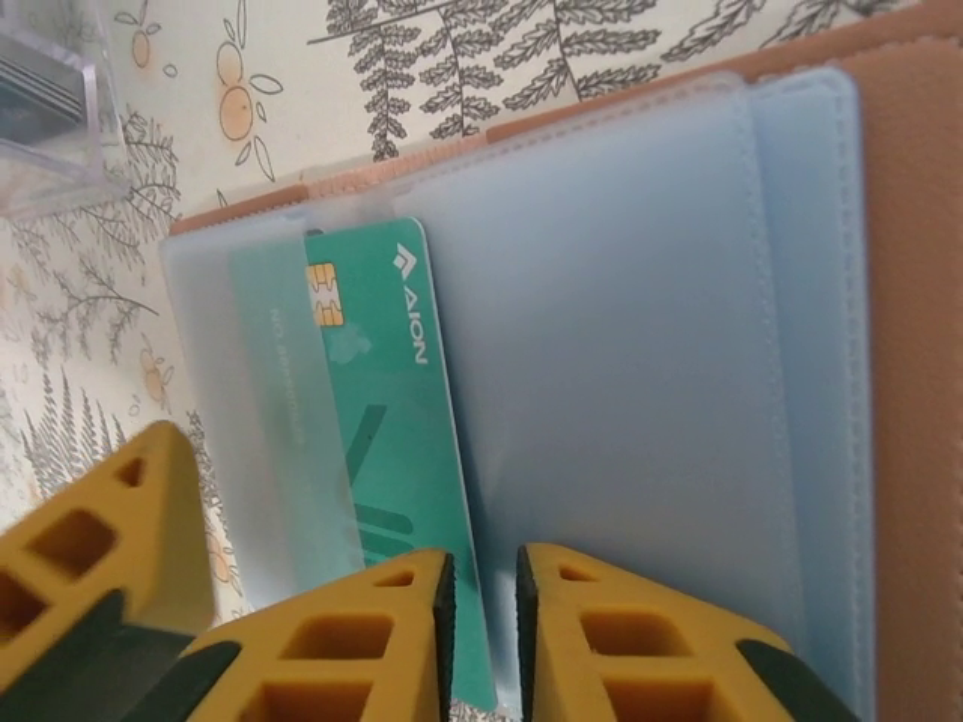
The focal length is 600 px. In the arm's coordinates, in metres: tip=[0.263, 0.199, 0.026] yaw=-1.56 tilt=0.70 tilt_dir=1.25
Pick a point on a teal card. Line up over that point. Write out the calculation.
Teal card: at (391, 452)
Going straight down, the gripper lands at: (507, 560)
Gap right in the picture: about -0.022 m
Gap up in the picture: about 0.015 m
Picture right, in the arm's axes = (cos(yaw), sin(yaw)) = (cos(-1.56), sin(-1.56)) = (0.011, -1.000)
Picture up, in the arm's axes = (-sin(yaw), cos(yaw)) = (1.000, 0.011)
Move = gap right * picture right + gap up * picture up = -0.022 * (0.011, -1.000) + 0.015 * (1.000, 0.011) = (0.015, 0.022) m
New position = tip + move = (0.263, 0.199) + (0.015, 0.022) = (0.278, 0.221) m
Distance to move = sqrt(0.015^2 + 0.022^2) = 0.027 m
Lined up before moving (within 0.02 m)? 0.027 >= 0.02, so no
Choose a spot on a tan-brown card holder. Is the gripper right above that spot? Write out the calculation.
Tan-brown card holder: at (905, 226)
Going straight down, the gripper lands at: (507, 560)
Gap right in the picture: about 0.047 m
Gap up in the picture: about 0.055 m
Picture right, in the arm's axes = (cos(yaw), sin(yaw)) = (cos(-1.56), sin(-1.56)) = (0.011, -1.000)
Picture up, in the arm's axes = (-sin(yaw), cos(yaw)) = (1.000, 0.011)
Move = gap right * picture right + gap up * picture up = 0.047 * (0.011, -1.000) + 0.055 * (1.000, 0.011) = (0.056, -0.046) m
New position = tip + move = (0.263, 0.199) + (0.056, -0.046) = (0.319, 0.153) m
Distance to move = sqrt(0.056^2 + (-0.046)^2) = 0.072 m
Lined up (within 0.02 m)? 0.072 >= 0.02, so no
